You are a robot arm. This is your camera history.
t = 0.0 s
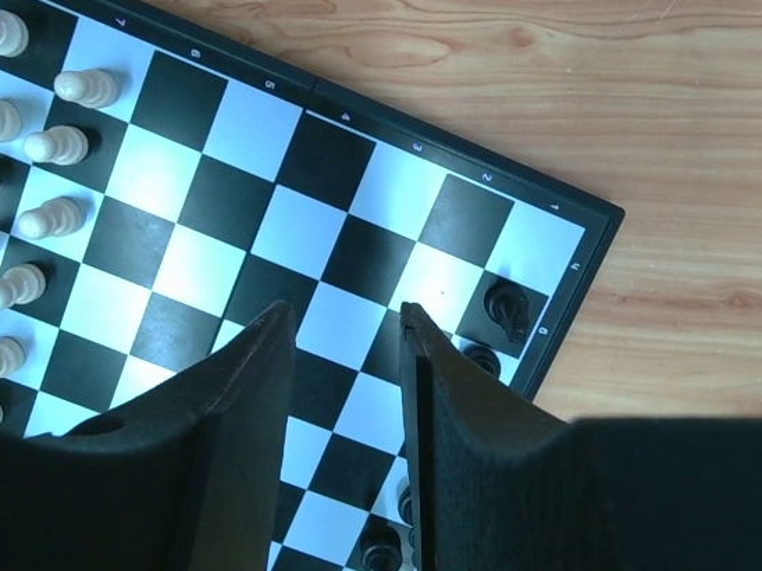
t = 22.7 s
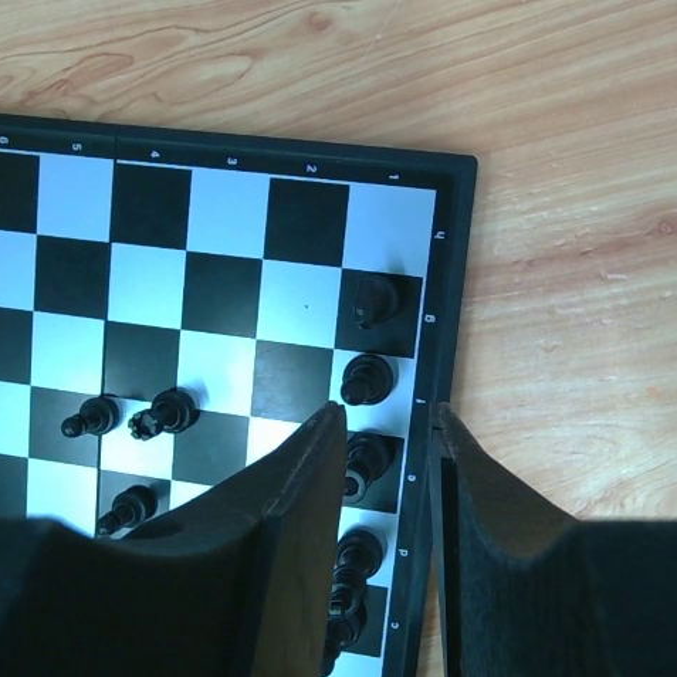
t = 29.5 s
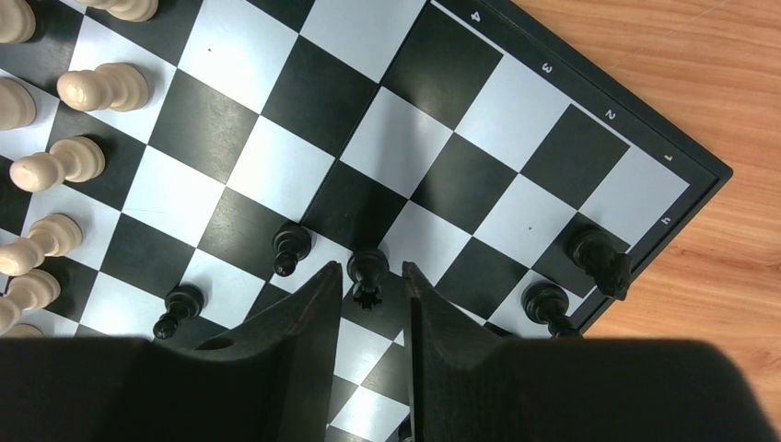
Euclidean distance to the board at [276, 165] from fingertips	5.4 cm.
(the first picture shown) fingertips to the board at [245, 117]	12.5 cm.
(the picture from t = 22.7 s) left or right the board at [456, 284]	Right.
